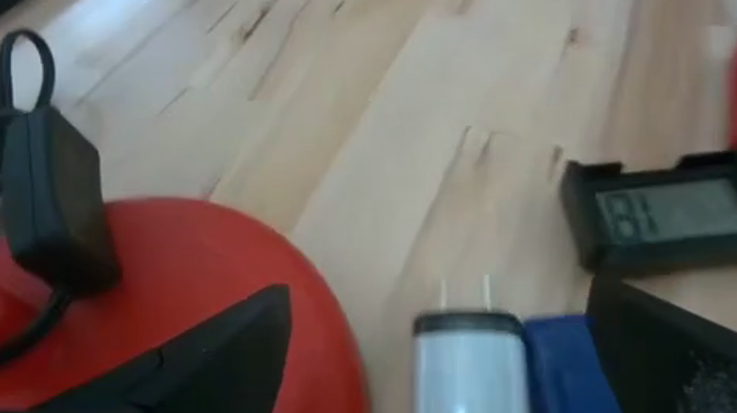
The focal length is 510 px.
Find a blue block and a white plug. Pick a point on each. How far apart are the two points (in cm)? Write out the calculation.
Blue block: at (568, 401), depth ~ 12.7 cm
White plug: at (467, 385), depth ~ 11.8 cm
Offset across the image ~ 2.8 cm
Depth offset = 12.7 - 11.8 = 0.9 cm
Straight-line distance = sqrt(offset across the image**2 + depth offset**2) = sqrt(2.8**2 + 0.9**2) = 2.9 cm
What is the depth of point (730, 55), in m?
0.22
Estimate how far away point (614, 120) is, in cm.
20.2
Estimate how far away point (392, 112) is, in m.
0.21
